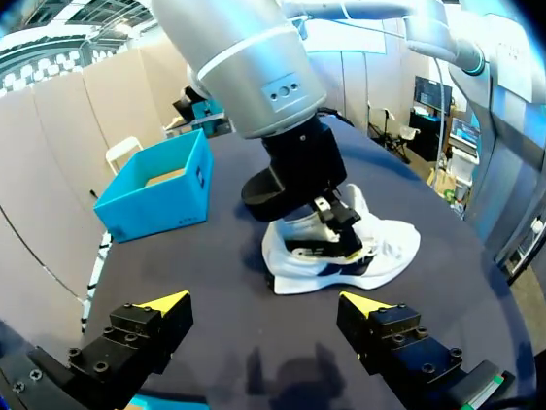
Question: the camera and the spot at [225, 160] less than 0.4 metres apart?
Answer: Nope

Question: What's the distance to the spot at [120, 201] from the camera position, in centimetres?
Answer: Maybe 39.9 centimetres.

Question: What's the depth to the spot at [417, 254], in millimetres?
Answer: Estimated at 332 millimetres.

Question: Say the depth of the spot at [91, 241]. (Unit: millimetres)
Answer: It's roughly 1366 millimetres from the lens.

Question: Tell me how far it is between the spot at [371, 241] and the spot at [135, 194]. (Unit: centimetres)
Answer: The distance is about 48.7 centimetres.

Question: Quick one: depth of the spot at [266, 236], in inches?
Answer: 11.7 inches.

